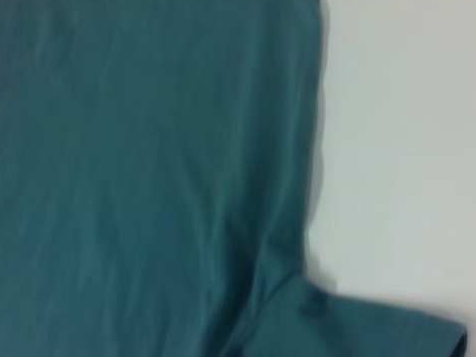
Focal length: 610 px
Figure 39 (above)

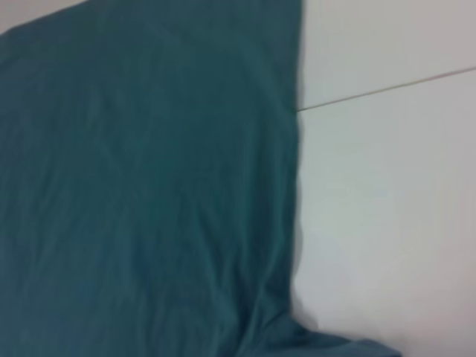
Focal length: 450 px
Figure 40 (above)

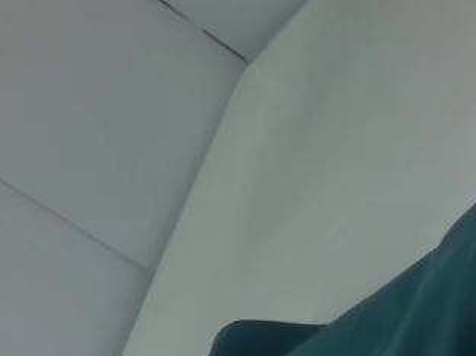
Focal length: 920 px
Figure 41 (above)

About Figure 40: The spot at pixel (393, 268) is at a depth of 277 millimeters.
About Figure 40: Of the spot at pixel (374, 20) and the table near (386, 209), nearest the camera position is the table near (386, 209).
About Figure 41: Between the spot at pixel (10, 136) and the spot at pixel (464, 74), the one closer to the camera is the spot at pixel (464, 74).
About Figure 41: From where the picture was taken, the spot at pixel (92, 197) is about 1141 millimeters away.
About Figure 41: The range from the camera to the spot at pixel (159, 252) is 1152 millimeters.
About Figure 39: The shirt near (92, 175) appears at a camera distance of 374 millimeters.
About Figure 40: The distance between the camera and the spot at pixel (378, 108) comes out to 340 millimeters.
